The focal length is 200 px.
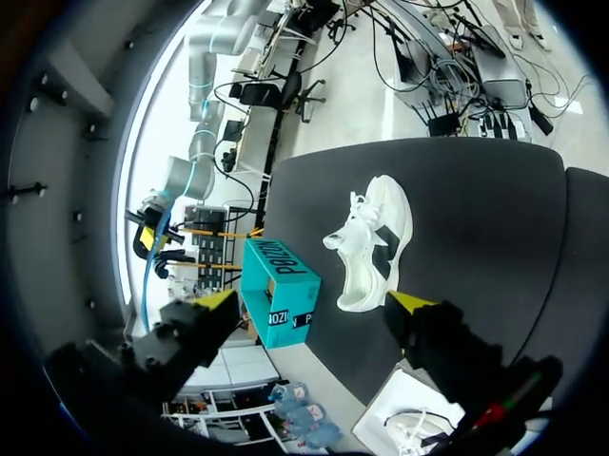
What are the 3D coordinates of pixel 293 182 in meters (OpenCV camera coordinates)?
(-0.067, -0.179, 0.868)

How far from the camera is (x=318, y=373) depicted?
1744mm

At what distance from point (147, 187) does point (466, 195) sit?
355.0 cm

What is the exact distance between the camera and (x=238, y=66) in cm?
254.5

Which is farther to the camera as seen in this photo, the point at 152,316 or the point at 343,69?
the point at 152,316

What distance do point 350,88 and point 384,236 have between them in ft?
6.63

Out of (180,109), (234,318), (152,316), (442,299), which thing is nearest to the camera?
(234,318)

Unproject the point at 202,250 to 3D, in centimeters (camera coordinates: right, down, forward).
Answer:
(-156.8, 39.5, 263.5)

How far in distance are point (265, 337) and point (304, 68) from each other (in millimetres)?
3759

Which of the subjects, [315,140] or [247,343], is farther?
[247,343]

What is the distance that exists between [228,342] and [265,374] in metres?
0.90

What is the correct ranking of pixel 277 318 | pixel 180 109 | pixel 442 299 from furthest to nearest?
1. pixel 180 109
2. pixel 277 318
3. pixel 442 299

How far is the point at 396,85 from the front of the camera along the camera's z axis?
2.773ft

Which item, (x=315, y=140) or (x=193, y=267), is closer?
(x=315, y=140)

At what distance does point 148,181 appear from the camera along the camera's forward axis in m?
2.36

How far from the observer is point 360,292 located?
1.261 feet

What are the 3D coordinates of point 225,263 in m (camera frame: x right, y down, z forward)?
(-1.348, 0.654, 3.024)

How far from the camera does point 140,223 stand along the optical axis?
0.28m

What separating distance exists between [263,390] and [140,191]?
11.825 feet

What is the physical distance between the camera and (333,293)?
0.56 m

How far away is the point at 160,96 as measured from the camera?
2.09 meters

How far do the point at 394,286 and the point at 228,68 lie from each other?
3.86m

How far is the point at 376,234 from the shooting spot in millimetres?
362
